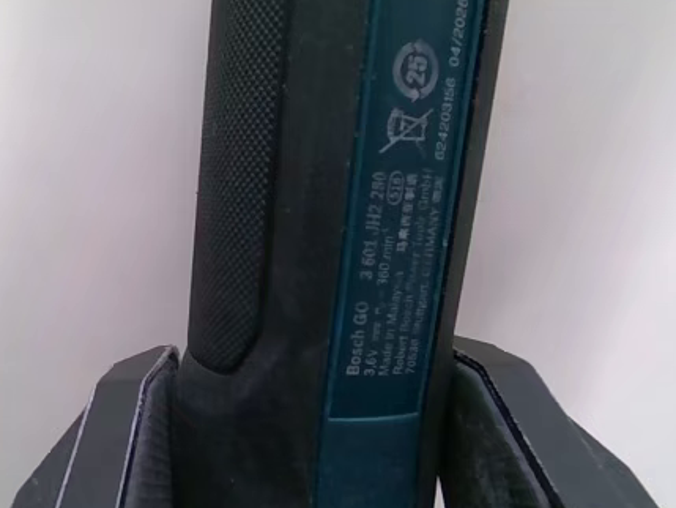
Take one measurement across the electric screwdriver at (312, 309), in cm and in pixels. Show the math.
Real size ≈ 3.1 cm
Opposite edges: (191, 298), (453, 323)
Size in pixels = √((453 - 191)² + (323 - 298)²) = 263 px
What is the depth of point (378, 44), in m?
0.061
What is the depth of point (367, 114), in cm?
6.3
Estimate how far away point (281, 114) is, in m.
0.064
